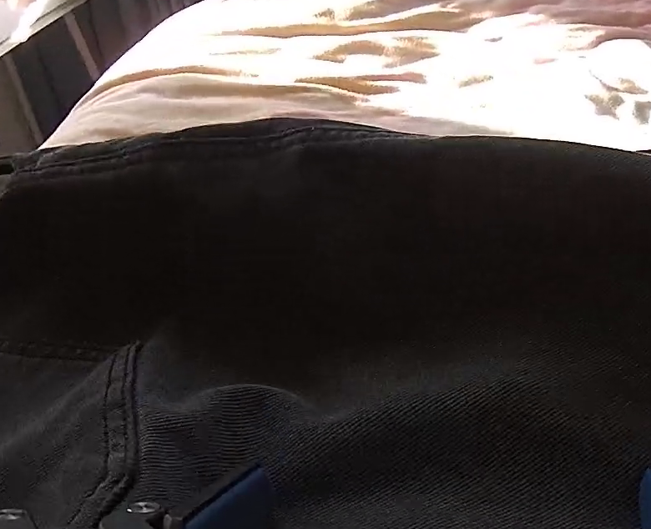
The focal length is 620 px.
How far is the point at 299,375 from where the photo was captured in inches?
7.14

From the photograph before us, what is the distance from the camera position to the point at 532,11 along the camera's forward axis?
1.551 ft

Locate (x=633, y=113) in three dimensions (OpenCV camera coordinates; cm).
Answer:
(17.7, -9.4, 33.0)

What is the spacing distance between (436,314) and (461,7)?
1.323ft

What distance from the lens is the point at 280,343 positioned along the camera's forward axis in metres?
0.191

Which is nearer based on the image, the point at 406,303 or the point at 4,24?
the point at 406,303

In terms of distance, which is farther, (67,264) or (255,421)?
(67,264)

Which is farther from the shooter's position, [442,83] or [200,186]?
[442,83]

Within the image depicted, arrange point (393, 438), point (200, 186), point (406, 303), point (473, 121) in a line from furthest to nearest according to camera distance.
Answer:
point (473, 121)
point (200, 186)
point (406, 303)
point (393, 438)

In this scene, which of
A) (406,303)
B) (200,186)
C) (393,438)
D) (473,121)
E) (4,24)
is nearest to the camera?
(393,438)

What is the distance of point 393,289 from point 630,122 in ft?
0.739

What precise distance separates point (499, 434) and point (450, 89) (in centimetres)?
28.5

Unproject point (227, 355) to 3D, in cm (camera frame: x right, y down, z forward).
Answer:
(-3.1, 2.8, 19.1)

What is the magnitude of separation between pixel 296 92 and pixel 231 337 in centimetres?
25.9

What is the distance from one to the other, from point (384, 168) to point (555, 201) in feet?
0.176

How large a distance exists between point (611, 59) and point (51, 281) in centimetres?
37.4

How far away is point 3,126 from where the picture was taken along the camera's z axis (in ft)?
5.863

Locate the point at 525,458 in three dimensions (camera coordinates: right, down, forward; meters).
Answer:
(0.048, 0.047, 0.140)

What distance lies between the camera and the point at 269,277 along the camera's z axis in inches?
7.81

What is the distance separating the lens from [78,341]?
0.683 feet

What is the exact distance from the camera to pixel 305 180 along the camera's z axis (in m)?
0.201

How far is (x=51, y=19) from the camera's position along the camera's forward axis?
1.447 meters

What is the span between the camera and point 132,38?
1763 millimetres
